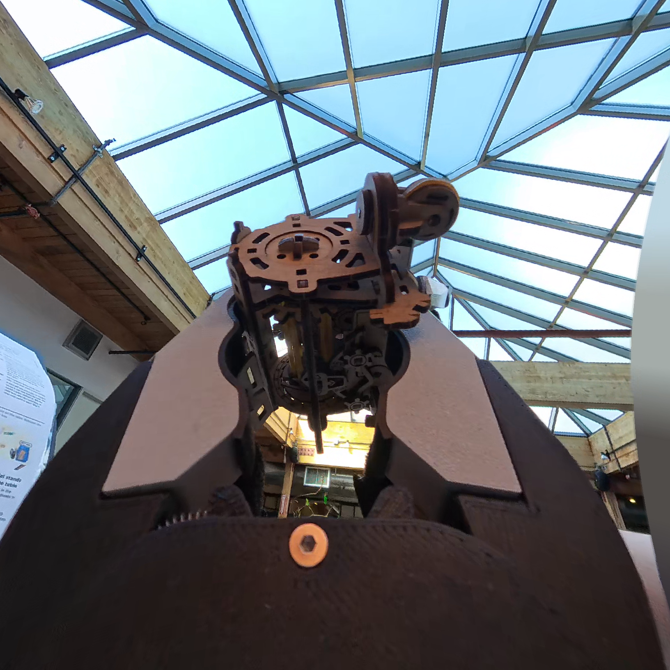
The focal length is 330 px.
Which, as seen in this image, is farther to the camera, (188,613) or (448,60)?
(448,60)

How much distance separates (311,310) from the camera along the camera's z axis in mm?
109

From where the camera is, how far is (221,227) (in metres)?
4.485

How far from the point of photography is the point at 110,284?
4.041 meters

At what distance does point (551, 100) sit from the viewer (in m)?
3.632

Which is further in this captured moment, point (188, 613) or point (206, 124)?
point (206, 124)

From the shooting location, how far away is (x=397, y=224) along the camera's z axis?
0.098 metres

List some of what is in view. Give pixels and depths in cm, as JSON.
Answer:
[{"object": "wooden model", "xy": [300, 258], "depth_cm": 11.0}]

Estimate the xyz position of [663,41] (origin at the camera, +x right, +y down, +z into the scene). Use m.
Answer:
(2.982, -2.701, 3.005)

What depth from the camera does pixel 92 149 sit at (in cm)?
292.9

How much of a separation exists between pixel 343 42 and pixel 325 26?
0.218 metres

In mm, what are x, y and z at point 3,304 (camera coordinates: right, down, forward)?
(-3582, -351, 3353)

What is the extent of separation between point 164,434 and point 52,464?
0.021m

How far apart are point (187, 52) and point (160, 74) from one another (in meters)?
0.352

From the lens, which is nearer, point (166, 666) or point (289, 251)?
point (166, 666)

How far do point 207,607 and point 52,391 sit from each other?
24.18 inches

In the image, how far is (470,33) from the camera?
9.609 ft

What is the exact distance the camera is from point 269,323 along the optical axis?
0.392 feet
